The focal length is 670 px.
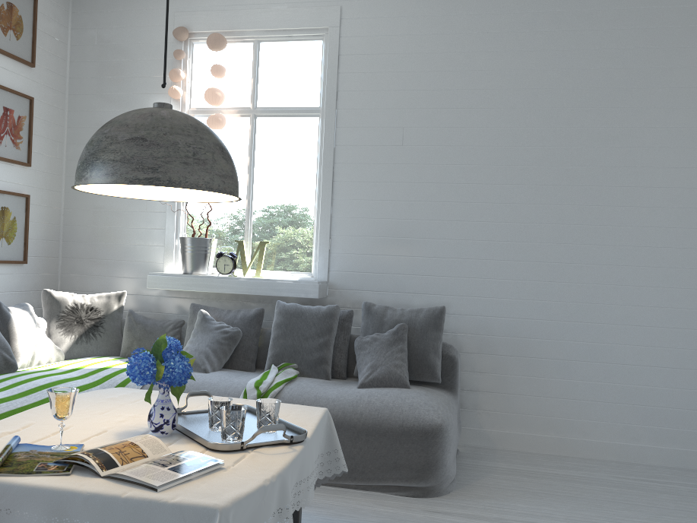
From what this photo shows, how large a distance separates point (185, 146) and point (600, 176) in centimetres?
381

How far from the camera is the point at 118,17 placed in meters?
6.00

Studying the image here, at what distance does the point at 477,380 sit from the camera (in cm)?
531

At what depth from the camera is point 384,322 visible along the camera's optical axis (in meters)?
4.99

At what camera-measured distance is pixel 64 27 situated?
6.04 m

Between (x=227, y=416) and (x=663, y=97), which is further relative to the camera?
(x=663, y=97)

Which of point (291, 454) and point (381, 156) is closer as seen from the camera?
point (291, 454)

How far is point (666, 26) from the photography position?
507 centimetres

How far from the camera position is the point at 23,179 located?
18.3ft

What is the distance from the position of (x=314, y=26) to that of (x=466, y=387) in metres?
3.19

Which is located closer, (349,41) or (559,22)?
(559,22)

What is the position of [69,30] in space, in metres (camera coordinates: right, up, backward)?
(-2.52, 2.08, -6.09)

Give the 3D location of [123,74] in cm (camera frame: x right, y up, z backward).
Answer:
(-200, 166, -598)

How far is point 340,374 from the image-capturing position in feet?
16.3

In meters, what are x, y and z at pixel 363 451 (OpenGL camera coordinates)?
(0.09, -1.16, -4.08)

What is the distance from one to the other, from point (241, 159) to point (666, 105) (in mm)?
3372

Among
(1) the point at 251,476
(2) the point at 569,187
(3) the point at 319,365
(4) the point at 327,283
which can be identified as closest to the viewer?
(1) the point at 251,476

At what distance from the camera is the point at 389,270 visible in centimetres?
547

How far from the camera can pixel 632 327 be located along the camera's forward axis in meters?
5.09

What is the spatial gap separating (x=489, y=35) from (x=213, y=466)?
434cm

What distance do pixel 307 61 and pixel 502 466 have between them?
357 centimetres

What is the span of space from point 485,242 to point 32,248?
3.80m

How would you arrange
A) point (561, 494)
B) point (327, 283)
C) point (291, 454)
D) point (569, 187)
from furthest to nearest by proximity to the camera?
point (327, 283) > point (569, 187) > point (561, 494) > point (291, 454)
